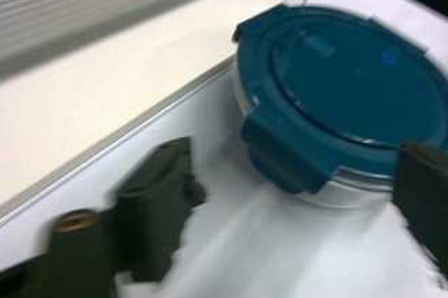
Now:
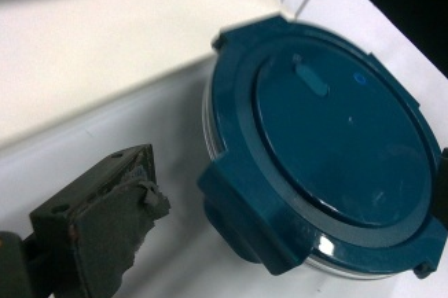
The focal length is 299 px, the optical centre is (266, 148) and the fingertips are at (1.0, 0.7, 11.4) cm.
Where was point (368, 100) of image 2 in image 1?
[373, 54]
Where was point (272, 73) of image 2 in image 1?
[284, 47]
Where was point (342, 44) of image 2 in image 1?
[341, 15]
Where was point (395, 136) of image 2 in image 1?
[403, 78]
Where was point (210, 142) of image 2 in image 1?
[245, 106]
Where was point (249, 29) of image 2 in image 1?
[258, 19]
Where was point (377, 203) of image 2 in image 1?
[397, 131]
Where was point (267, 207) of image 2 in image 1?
[296, 140]
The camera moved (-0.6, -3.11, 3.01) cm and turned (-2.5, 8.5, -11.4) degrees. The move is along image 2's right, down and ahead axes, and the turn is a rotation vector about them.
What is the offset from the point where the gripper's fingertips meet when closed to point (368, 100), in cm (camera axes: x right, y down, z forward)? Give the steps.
Same point in image 1: (373, 54)
Lens distortion: small
Without the rotation = (373, 54) rotated by (2.5, -8.5, 11.4) degrees = (343, 62)
Disparity in y = 62 - 100 = -38 px
Pixels from centre = 62 - 148 = -86 px
Depth = (focal length * move down - pixels from centre * move ahead) / disparity = (299 * (-3.11) - (-86) * 3.01) / (-38) = (-929.89 - (-258.86)) / (-38) = -671.03 / (-38) = 17.7 cm
Right of the camera = (x - centre x) * depth / focal length = (368 - 266) * 17.7 / 299 = 6.0 cm
Down from the camera = (y - centre y) * depth / focal length = (100 - 148) * 17.7 / 299 = -2.8 cm
From the fingertips = (right, down, depth) - fingertips = (6.0, -2.8, 17.7) - (1.0, 0.7, 11.4) = (5.0, -3.5, 6.3) cm
Between the fingers? no
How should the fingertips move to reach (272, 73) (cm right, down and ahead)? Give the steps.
Same point in image 1: (284, 47)
Lens distortion: small
Without the rotation = (284, 47) rotated by (2.5, -8.5, 11.4) degrees = (261, 34)
Disparity in y = 34 - 73 = -39 px
Pixels from centre = 34 - 148 = -114 px
Depth = (focal length * move down - pixels from centre * move ahead) / disparity = (299 * (-3.11) - (-114) * 3.01) / (-39) = (-929.89 - (-343.14)) / (-39) = -586.75 / (-39) = 15.0 cm
Right of the camera = (x - centre x) * depth / focal length = (272 - 266) * 15.0 / 299 = 0.3 cm
Down from the camera = (y - centre y) * depth / focal length = (73 - 148) * 15.0 / 299 = -3.8 cm
From the fingertips = (right, down, depth) - fingertips = (0.3, -3.8, 15.0) - (1.0, 0.7, 11.4) = (-0.7, -4.5, 3.6) cm
Between the fingers? no
